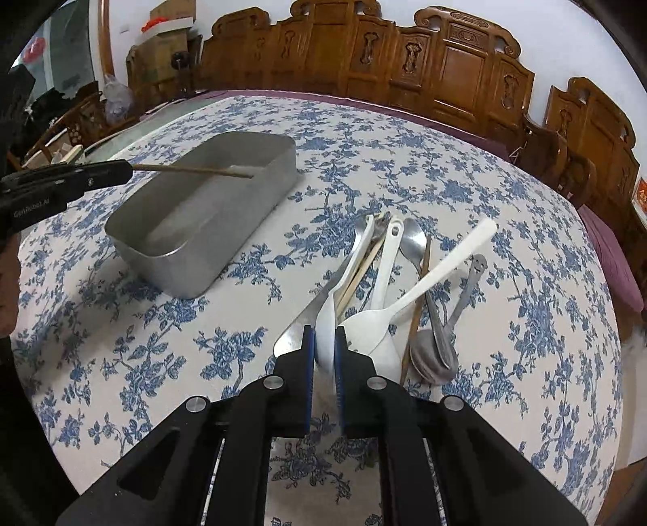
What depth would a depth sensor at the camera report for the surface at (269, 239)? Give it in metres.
0.229
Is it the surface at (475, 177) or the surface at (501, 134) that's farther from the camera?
surface at (501, 134)
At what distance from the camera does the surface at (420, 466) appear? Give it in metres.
0.044
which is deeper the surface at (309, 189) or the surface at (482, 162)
surface at (482, 162)
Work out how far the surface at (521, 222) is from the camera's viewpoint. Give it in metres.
0.279
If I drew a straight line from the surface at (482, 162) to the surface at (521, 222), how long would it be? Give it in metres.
0.190
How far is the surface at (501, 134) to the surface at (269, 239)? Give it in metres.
1.191
